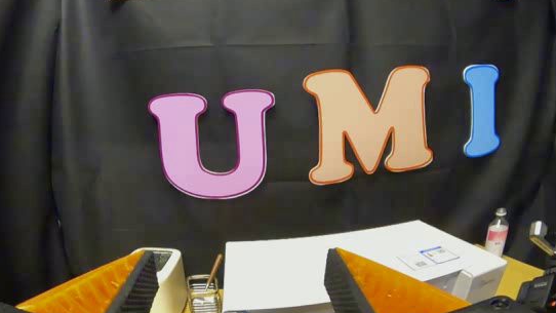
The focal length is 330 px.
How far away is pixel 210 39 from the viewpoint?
2.464 ft

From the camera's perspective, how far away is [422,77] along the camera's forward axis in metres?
0.793

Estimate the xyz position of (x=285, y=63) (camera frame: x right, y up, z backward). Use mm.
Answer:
(22, 257, -770)

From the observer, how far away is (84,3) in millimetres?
687

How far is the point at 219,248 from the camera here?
2.643 feet

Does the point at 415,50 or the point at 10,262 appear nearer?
the point at 10,262

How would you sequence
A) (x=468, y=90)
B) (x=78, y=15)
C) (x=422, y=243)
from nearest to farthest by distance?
(x=422, y=243), (x=78, y=15), (x=468, y=90)

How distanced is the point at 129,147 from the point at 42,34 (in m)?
0.436

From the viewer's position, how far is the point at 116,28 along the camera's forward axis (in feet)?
2.362

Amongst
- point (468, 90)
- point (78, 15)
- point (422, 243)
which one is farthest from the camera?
point (468, 90)

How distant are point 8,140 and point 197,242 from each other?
55.3cm

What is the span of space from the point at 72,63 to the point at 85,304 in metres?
0.843

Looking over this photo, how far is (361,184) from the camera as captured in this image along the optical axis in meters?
0.808

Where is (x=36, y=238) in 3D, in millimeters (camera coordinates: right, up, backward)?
(-611, -275, -665)

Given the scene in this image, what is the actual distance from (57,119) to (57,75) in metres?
0.136

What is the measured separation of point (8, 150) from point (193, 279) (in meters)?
0.578

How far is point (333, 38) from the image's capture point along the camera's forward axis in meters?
0.776

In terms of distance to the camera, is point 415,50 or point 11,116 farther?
point 415,50

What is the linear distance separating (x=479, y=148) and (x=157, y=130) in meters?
0.888

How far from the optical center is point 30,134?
2.149 ft

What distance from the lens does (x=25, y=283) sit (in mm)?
595

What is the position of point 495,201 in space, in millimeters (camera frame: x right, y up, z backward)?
(683, -187, -859)
